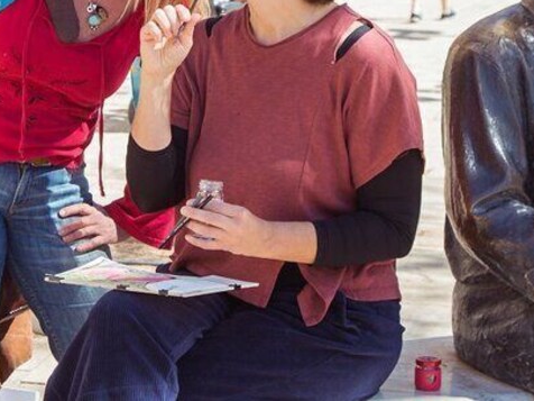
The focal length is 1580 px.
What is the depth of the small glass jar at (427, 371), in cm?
321.7
